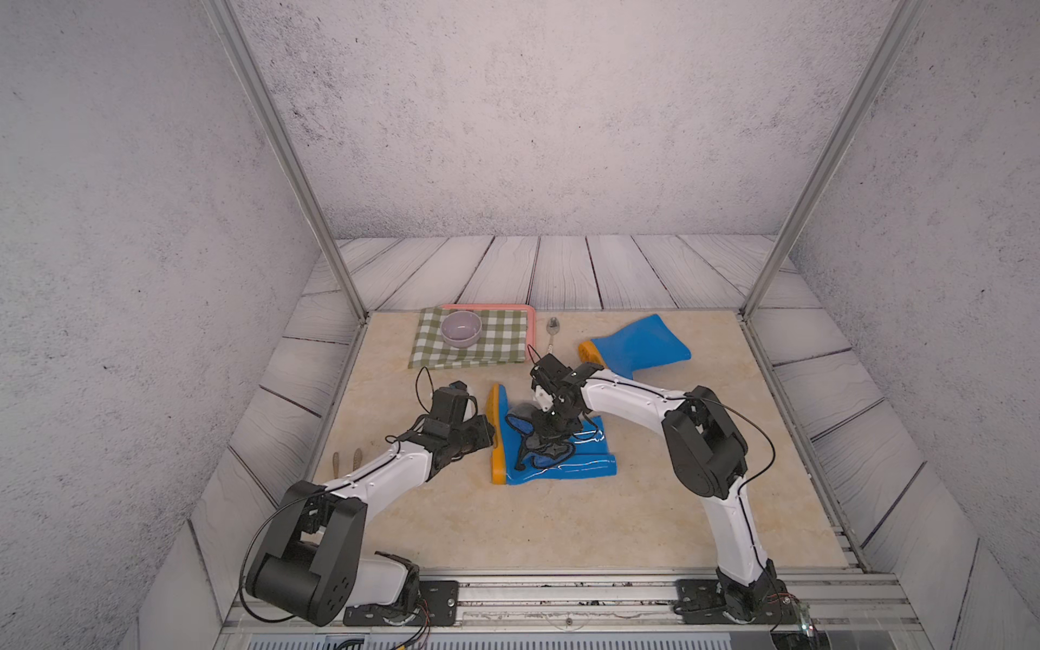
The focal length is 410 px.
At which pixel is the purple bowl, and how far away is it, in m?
(461, 329), 1.139 m
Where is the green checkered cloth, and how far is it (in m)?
(502, 339), 1.160 m
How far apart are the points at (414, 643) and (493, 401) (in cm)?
46.4
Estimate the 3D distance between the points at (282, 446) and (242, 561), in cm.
54.7
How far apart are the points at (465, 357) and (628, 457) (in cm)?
49.0
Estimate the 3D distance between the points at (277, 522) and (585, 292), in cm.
95.9
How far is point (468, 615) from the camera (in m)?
0.733
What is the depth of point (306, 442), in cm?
98.5
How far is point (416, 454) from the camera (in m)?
0.610
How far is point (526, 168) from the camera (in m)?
0.944
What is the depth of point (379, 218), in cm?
103.4
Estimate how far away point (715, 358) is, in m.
1.120
